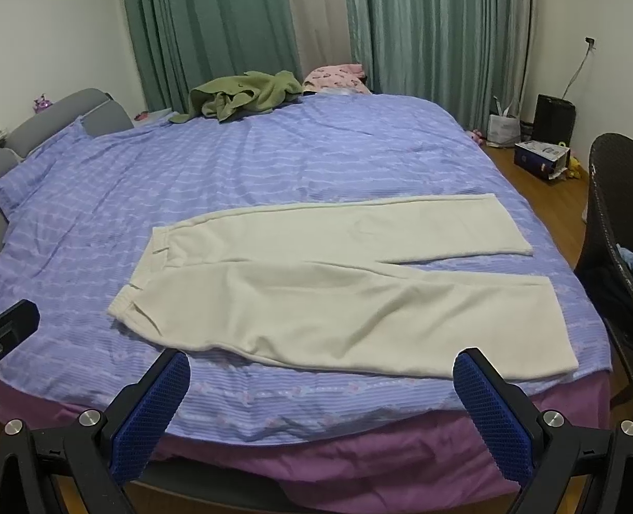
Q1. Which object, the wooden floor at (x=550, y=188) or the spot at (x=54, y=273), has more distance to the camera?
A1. wooden floor at (x=550, y=188)

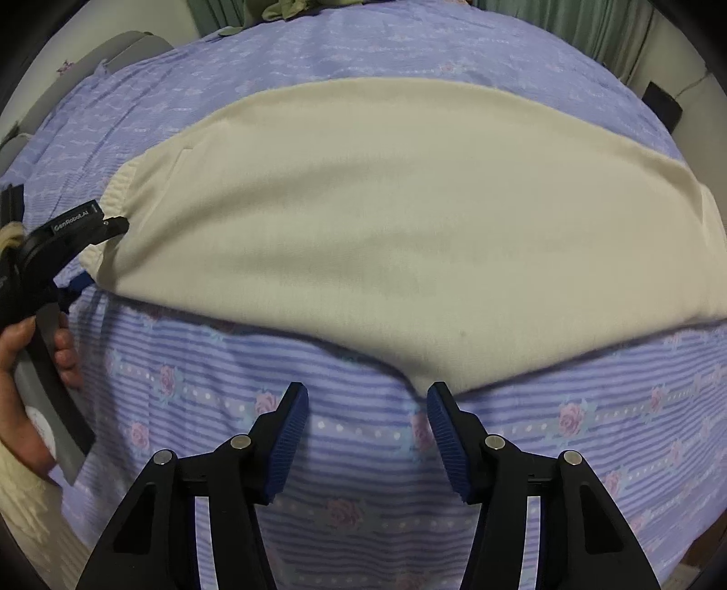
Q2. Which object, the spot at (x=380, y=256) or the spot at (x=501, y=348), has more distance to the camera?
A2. spot at (x=380, y=256)

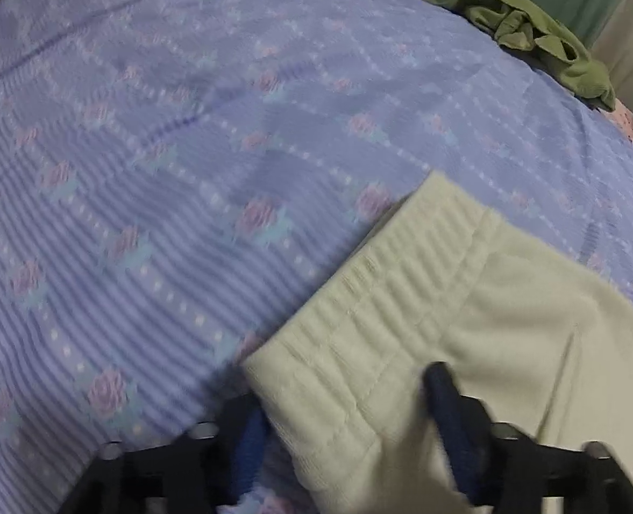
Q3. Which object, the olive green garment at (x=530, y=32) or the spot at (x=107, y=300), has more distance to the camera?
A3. olive green garment at (x=530, y=32)

